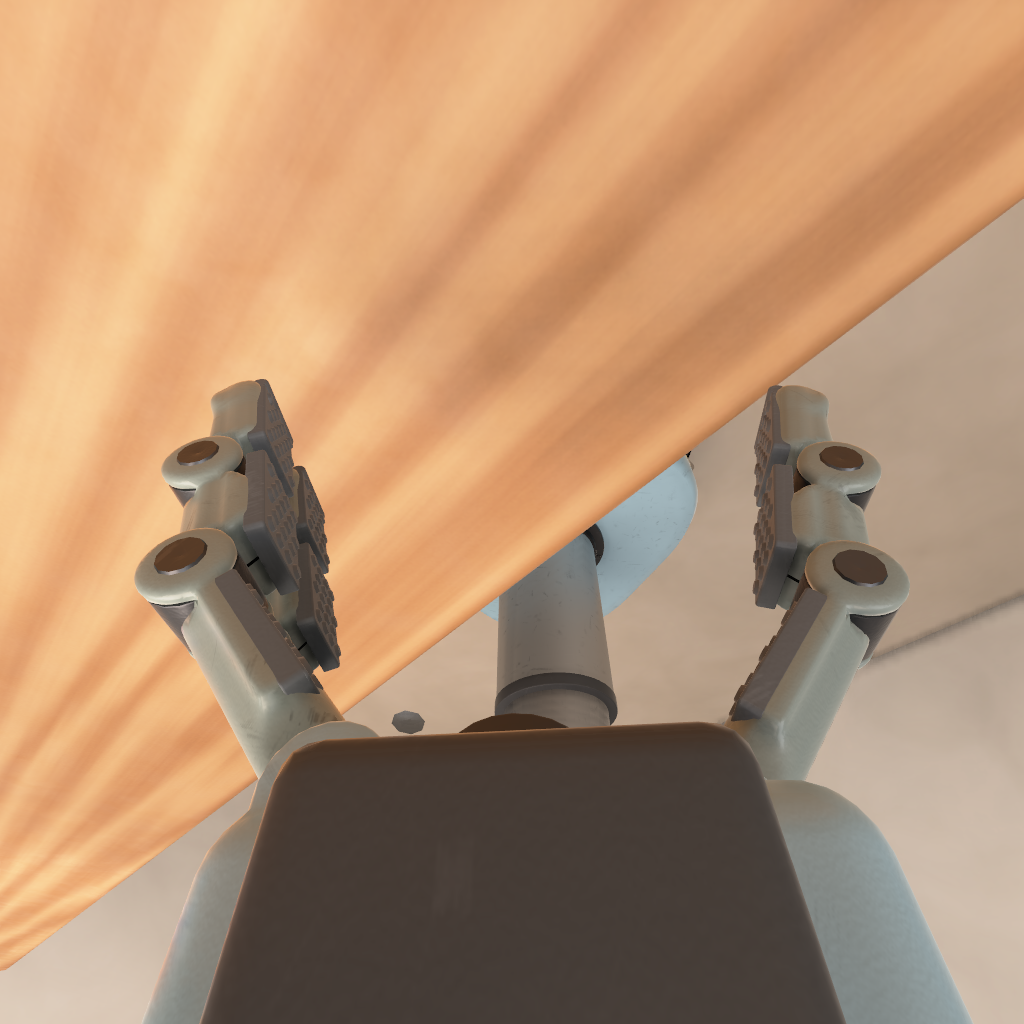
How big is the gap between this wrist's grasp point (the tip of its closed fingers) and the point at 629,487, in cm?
10.4

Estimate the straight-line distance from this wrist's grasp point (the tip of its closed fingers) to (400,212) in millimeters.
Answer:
79

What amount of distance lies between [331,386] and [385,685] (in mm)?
1727

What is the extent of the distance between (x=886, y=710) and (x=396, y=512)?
182.2cm

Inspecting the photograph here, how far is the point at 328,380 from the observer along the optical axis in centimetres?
20.1

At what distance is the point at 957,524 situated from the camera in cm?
128.4

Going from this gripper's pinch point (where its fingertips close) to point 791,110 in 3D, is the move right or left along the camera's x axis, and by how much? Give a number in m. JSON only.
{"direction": "right", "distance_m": 0.070}

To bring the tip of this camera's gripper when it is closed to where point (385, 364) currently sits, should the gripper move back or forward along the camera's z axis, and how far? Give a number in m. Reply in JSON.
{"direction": "forward", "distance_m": 0.053}

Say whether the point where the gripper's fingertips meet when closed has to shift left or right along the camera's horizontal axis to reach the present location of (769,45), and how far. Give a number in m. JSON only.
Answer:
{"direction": "right", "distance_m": 0.060}

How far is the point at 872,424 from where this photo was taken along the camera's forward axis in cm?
109.7

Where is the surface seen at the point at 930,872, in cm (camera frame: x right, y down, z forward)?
(100.7, 86.8, 134.1)

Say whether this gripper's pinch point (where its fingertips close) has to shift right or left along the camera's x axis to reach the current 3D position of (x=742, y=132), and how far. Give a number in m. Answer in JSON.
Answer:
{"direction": "right", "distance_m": 0.059}

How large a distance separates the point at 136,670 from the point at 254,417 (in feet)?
0.987

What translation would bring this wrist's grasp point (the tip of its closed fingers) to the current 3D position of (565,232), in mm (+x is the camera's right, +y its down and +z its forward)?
(13, -64, 23)

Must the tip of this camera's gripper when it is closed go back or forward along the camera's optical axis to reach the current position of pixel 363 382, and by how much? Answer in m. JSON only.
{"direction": "forward", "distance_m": 0.058}

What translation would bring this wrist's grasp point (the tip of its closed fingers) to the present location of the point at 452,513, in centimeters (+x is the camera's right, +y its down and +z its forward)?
(-3.0, 2.0, 10.2)

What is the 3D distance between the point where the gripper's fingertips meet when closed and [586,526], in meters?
0.117

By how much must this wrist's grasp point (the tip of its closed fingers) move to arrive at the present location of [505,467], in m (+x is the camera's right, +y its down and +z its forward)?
(-0.006, 0.002, 0.084)

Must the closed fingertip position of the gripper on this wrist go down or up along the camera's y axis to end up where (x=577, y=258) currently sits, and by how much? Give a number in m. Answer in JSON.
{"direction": "up", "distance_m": 0.059}

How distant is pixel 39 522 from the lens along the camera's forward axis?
251 mm
